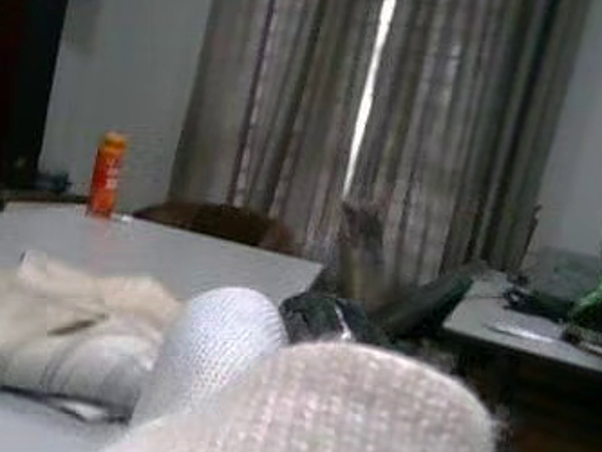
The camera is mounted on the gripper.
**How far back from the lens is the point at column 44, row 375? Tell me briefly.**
Somewhere near 54.3 centimetres.

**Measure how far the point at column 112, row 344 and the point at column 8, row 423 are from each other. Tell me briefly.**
Around 9.9 centimetres, point to point.

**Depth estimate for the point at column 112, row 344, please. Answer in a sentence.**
Its depth is about 56.0 centimetres.

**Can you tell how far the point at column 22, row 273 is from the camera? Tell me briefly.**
Close to 82.1 centimetres.

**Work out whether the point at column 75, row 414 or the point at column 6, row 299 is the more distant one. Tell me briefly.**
Looks like the point at column 6, row 299.

